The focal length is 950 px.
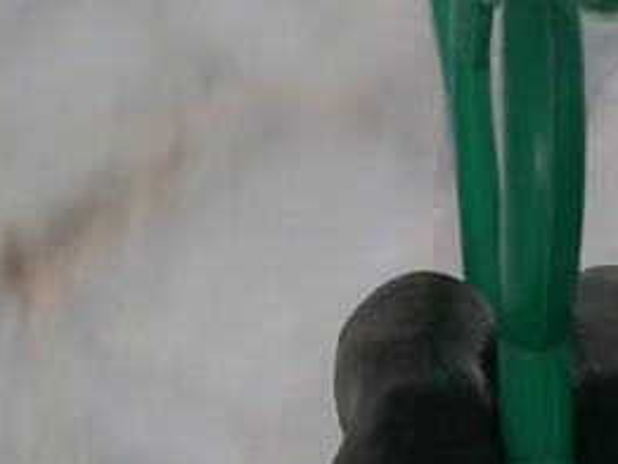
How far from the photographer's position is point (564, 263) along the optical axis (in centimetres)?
7.5

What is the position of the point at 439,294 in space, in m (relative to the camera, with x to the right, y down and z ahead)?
(0.012, 0.006, 0.084)

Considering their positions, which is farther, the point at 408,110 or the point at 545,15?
the point at 408,110

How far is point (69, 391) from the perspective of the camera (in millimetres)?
767

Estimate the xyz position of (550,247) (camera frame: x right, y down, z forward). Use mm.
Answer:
(19, 1, 75)

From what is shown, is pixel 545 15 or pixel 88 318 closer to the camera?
pixel 545 15

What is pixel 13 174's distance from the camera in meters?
0.82

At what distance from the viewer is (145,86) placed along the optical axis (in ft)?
2.62

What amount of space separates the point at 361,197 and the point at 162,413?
222 mm

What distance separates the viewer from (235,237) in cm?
75.6

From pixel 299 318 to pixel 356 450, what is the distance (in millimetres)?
653

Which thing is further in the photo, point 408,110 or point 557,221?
point 408,110

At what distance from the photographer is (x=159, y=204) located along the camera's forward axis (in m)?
0.78

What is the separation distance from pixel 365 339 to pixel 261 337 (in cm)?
64.7

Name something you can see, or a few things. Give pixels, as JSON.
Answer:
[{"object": "thin green plastic hanger", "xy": [510, 72]}]

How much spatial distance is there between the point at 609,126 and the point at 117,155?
0.39 m

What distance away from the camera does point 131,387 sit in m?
0.75

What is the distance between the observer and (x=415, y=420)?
0.224 feet
